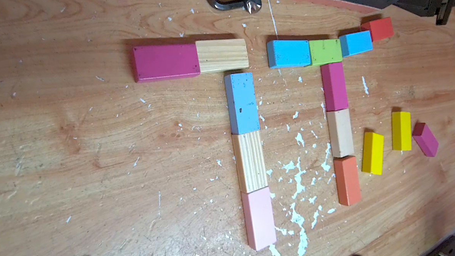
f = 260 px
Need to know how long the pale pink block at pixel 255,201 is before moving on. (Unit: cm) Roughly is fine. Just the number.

6

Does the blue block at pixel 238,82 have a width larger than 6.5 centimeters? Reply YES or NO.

NO

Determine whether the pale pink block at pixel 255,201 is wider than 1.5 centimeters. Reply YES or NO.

YES

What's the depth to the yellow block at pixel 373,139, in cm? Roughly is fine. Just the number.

38

